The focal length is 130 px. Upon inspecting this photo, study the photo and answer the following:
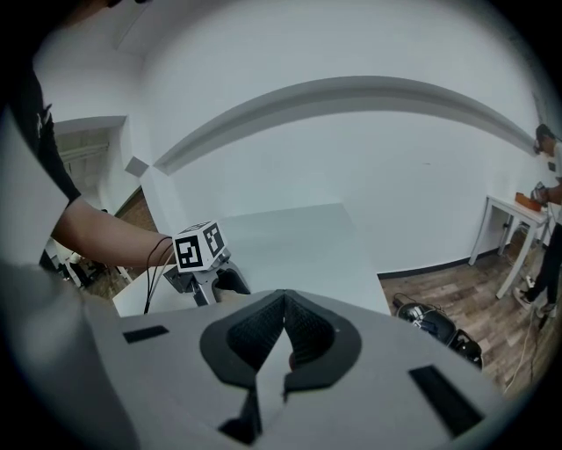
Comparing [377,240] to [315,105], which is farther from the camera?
[377,240]

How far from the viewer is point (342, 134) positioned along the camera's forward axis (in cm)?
68.0

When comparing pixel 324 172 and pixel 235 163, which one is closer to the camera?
pixel 324 172

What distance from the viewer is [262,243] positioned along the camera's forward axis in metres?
0.589

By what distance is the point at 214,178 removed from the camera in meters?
1.031

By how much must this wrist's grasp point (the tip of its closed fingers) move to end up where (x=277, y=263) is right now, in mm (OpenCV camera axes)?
(-15, 71, 331)

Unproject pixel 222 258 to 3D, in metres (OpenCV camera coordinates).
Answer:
(-0.122, 0.064, 0.247)

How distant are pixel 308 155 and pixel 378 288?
0.809 m

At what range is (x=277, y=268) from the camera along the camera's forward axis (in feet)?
1.355

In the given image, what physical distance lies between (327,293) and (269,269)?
201 mm

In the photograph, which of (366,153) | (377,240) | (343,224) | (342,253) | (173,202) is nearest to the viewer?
(342,253)

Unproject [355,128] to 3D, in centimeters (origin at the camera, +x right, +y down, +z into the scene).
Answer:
(43.6, -59.6, 64.1)

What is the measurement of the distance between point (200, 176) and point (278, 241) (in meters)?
1.029

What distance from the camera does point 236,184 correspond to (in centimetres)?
100.3

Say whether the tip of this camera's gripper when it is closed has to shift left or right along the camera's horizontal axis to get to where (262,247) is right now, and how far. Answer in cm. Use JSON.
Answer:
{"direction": "left", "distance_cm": 8.5}

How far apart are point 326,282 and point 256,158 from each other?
0.893 m

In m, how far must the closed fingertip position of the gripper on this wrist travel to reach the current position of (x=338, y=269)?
0.294

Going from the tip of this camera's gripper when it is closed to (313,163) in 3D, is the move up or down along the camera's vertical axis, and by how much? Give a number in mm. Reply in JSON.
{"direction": "up", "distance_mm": 466}

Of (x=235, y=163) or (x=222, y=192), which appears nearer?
(x=235, y=163)

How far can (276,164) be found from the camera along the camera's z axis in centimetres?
86.5

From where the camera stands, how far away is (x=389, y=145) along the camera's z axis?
0.622m

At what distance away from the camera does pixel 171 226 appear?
1.228m

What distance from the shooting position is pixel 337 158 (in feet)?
2.463

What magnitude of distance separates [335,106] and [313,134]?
233 mm

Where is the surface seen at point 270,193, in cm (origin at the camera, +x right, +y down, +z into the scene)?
(-9.5, -24.4, 96.8)

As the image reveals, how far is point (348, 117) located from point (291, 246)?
831mm

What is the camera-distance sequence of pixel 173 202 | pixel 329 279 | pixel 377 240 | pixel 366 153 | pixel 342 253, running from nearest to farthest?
pixel 329 279 < pixel 342 253 < pixel 366 153 < pixel 377 240 < pixel 173 202
